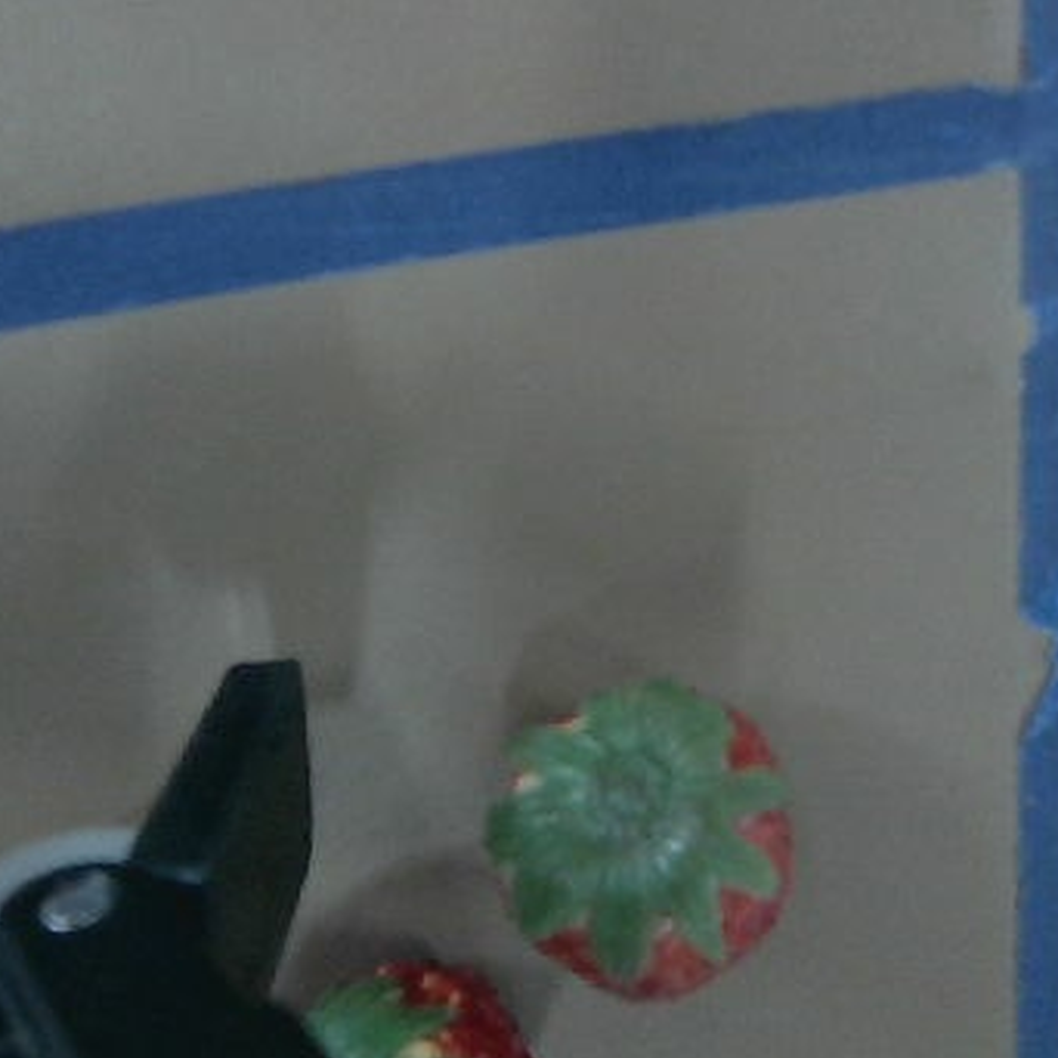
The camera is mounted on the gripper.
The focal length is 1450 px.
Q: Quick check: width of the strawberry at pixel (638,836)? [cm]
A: Around 2.9 centimeters.
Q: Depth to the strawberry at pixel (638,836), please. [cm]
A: Around 14.1 centimeters.
